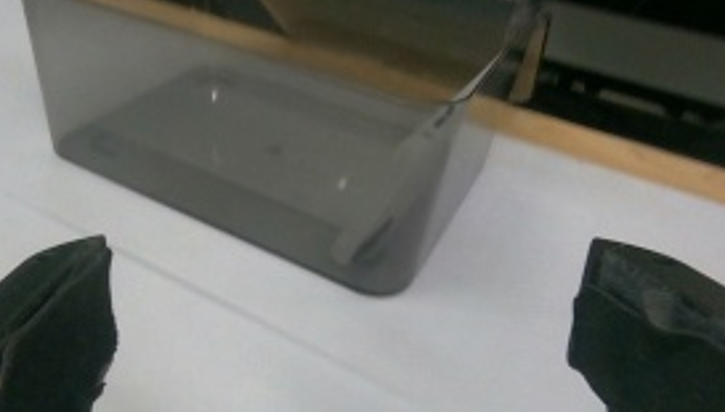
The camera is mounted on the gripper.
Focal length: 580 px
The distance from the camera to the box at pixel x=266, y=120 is 24.0 cm.
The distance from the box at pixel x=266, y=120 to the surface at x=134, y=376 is 11.6 cm.
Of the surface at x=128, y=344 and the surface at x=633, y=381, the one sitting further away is the surface at x=128, y=344.
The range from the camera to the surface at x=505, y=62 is 27.8 cm.
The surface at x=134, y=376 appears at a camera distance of 21.0 cm.
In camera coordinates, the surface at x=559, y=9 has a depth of 168.2 cm.
